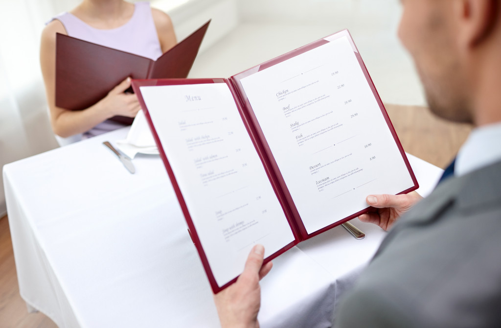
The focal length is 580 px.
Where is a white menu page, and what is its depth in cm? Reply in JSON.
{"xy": [216, 173], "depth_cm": 87.9}
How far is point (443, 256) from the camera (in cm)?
63.9
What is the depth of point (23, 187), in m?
1.162
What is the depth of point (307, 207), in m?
0.949
